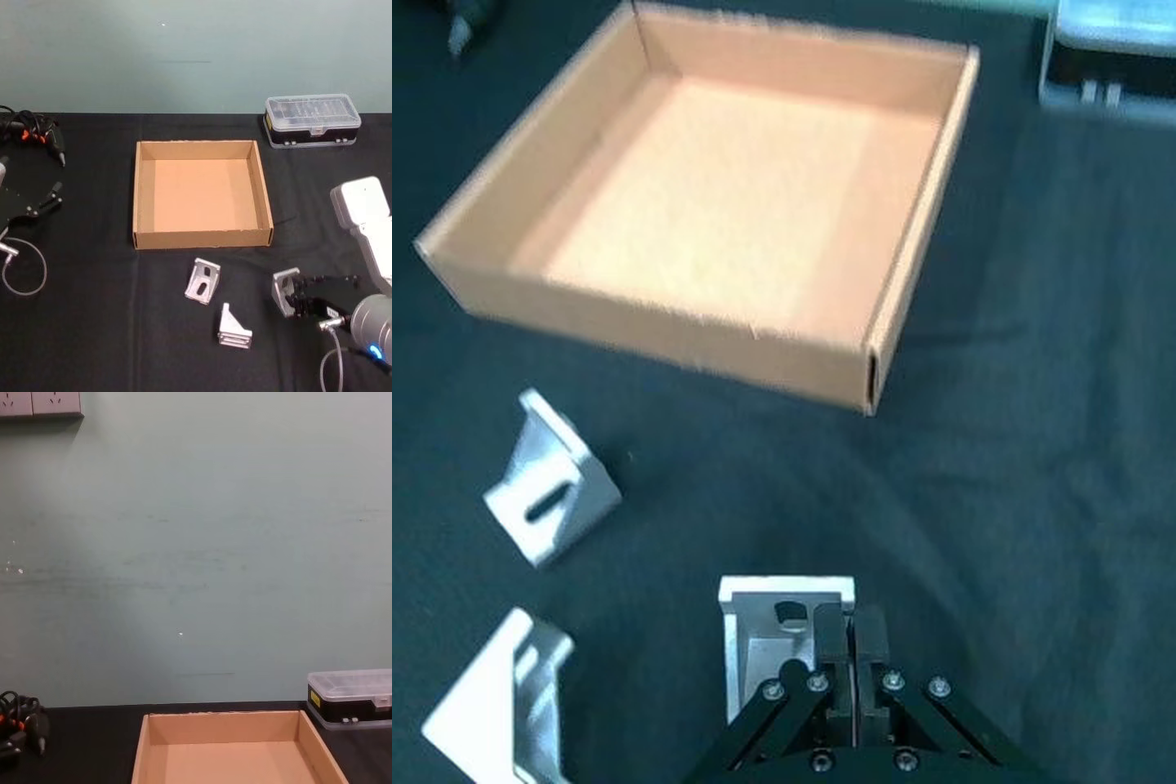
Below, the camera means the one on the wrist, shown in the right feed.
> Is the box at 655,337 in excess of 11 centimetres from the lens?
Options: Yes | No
Yes
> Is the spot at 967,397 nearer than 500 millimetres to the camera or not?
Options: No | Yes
Yes
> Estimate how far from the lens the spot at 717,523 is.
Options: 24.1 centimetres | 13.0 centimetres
24.1 centimetres
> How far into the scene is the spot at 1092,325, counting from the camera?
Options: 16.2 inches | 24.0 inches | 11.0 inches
11.0 inches
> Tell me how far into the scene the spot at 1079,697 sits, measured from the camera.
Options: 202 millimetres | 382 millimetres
202 millimetres
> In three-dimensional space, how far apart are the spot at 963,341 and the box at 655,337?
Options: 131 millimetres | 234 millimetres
131 millimetres
